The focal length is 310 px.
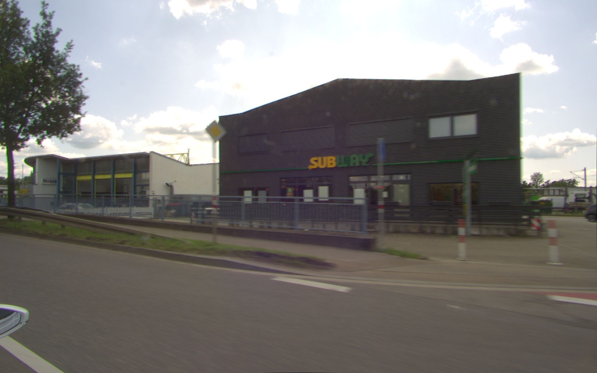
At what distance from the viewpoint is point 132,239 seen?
7962mm

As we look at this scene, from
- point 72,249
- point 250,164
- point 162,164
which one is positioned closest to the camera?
point 72,249

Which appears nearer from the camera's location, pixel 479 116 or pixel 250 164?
pixel 479 116

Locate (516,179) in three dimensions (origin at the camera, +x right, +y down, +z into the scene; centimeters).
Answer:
(1052, -59, 1475)

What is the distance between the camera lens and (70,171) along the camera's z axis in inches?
1351

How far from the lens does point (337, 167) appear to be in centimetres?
1837

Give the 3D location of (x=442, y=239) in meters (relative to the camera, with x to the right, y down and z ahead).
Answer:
(5.69, 1.81, 12.11)

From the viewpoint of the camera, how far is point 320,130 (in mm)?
18932

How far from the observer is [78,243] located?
8.71 meters

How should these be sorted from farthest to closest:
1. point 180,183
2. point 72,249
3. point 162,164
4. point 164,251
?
point 180,183, point 162,164, point 72,249, point 164,251

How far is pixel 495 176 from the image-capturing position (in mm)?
15045

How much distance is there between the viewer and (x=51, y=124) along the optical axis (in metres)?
13.8

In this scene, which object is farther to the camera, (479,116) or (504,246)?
(479,116)

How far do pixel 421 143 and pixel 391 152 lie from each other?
157cm

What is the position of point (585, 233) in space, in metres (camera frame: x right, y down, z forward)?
(12.80, 1.77, 13.63)

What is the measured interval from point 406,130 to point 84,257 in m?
15.5

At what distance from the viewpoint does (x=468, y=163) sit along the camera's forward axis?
41.6ft

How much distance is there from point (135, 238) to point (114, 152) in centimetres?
2823

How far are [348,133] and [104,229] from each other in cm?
1333

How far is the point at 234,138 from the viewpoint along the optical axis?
2143cm

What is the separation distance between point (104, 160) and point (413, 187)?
32.1 meters

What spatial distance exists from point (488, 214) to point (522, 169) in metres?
4.01

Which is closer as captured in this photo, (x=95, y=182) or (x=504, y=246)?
(x=504, y=246)
